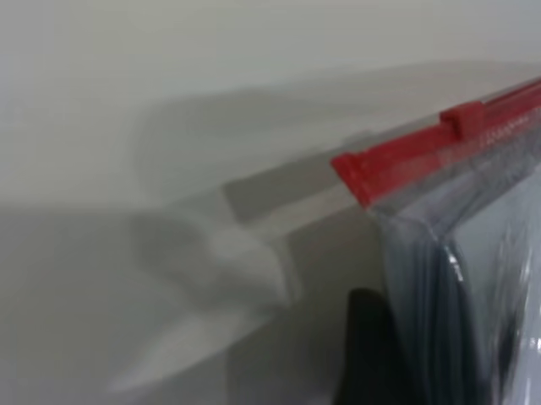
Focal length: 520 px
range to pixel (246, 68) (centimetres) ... 14
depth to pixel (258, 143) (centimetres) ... 14
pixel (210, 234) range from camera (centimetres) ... 13
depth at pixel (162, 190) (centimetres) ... 12
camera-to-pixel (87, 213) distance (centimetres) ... 11
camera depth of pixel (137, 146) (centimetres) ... 12
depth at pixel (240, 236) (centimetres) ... 13
